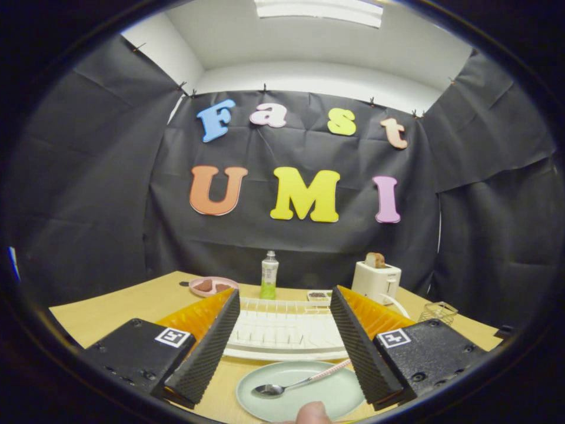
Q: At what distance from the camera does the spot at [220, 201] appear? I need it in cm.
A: 88.7 centimeters or so.
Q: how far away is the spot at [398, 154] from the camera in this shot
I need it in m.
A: It's roughly 0.914 meters from the lens.
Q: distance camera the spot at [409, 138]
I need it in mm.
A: Its depth is about 913 millimeters.
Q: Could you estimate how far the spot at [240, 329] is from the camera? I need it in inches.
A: The camera is 14.4 inches from the spot at [240, 329].
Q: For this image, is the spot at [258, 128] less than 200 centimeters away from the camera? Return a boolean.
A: true
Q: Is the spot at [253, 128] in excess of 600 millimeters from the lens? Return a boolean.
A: true
